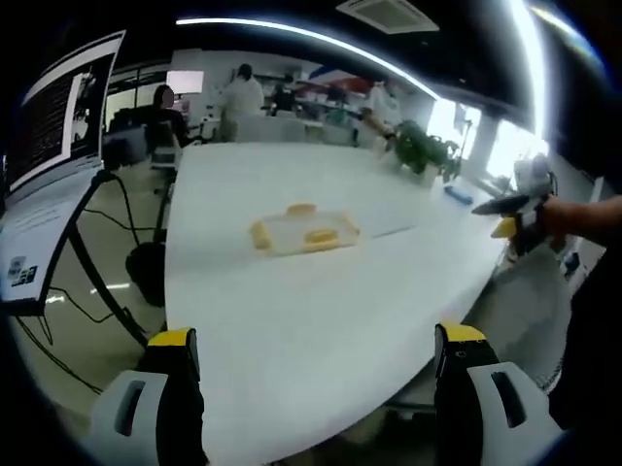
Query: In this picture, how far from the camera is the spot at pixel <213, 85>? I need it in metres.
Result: 3.07
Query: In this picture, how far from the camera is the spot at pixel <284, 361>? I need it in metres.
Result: 0.19
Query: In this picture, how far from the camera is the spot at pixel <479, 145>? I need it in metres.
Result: 3.35
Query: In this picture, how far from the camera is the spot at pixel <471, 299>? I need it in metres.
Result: 0.31
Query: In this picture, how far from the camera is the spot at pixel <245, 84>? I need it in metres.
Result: 1.77
